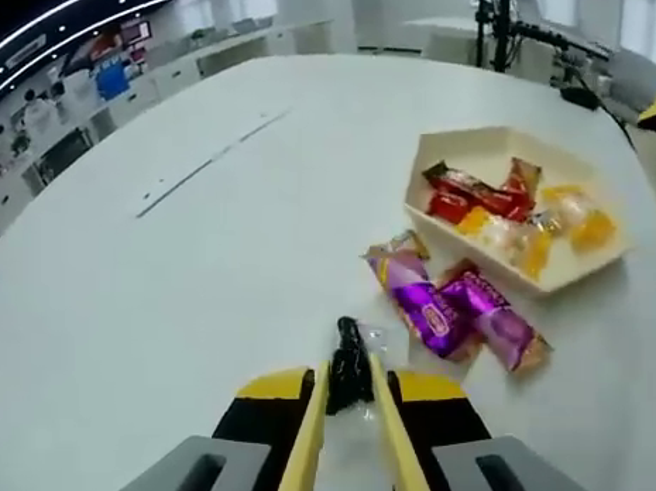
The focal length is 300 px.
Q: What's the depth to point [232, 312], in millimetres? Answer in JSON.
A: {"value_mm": 200}
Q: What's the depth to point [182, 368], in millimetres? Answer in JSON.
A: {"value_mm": 173}
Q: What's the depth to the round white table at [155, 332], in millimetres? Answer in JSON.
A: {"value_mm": 195}
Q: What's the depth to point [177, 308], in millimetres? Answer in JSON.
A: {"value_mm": 209}
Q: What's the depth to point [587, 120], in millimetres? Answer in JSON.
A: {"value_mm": 355}
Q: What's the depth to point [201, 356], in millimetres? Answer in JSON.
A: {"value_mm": 179}
